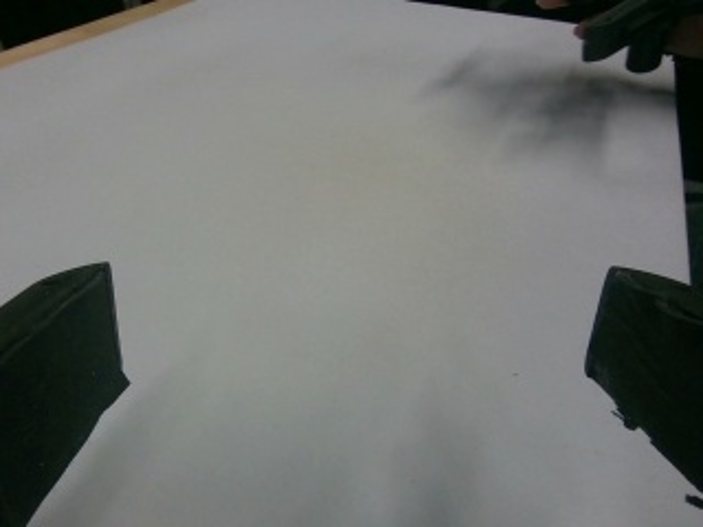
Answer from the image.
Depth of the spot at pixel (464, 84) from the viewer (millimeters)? Somewhere near 399 millimeters.
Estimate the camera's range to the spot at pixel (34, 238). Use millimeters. Approximately 222 millimeters.
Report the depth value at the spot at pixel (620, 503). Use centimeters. Somewhere near 15.5 centimeters.
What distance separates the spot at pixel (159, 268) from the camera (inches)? Approximately 8.4 inches.
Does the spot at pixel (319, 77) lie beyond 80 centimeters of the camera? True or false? false
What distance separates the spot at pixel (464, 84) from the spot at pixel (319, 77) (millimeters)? Roughly 119 millimeters.
